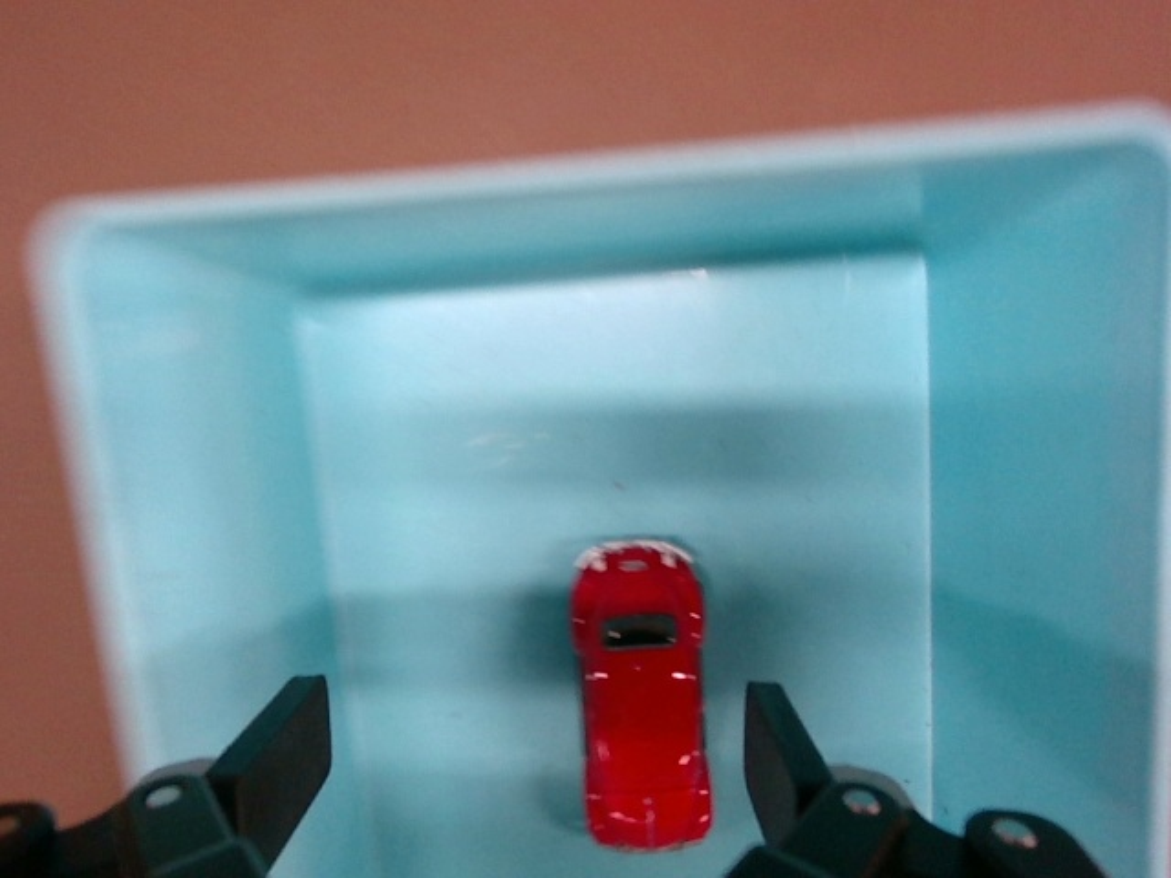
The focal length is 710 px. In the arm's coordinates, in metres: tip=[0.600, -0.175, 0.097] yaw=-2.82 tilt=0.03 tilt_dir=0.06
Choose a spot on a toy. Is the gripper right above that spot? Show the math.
Toy: at (635, 593)
Where the gripper would land: (566, 578)
Error right in the image ≈ 0.025 m
Error up in the image ≈ 0.002 m
Image right, in the arm's axes = (cos(yaw), sin(yaw)) = (cos(-2.82), sin(-2.82)) = (-0.949, -0.316)
Image up, in the arm's axes = (-sin(yaw), cos(yaw)) = (0.316, -0.949)
Move = error right * image right + error up * image up = 0.025 * (-0.949, -0.316) + 0.002 * (0.316, -0.949) = (-0.023, -0.010) m
Target = tip + move = (0.600, -0.175) + (-0.023, -0.010) = (0.577, -0.185) m
Distance to move = sqrt((-0.023)^2 + (-0.010)^2) = 0.025 m
Lined up (within 0.02 m)? 0.025 >= 0.02, so no
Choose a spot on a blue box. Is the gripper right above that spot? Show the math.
Blue box: at (855, 364)
Where the gripper would land: (566, 578)
Error right in the image ≈ 0.101 m
Error up in the image ≈ 0.075 m
Image right, in the arm's axes = (cos(yaw), sin(yaw)) = (cos(-2.82), sin(-2.82)) = (-0.949, -0.316)
Image up, in the arm's axes = (-sin(yaw), cos(yaw)) = (0.316, -0.949)
Move = error right * image right + error up * image up = 0.101 * (-0.949, -0.316) + 0.075 * (0.316, -0.949) = (-0.072, -0.103) m
Target = tip + move = (0.600, -0.175) + (-0.072, -0.103) = (0.528, -0.278) m
Distance to move = sqrt((-0.072)^2 + (-0.103)^2) = 0.126 m
Lined up (within 0.02 m)? 0.126 >= 0.02, so no
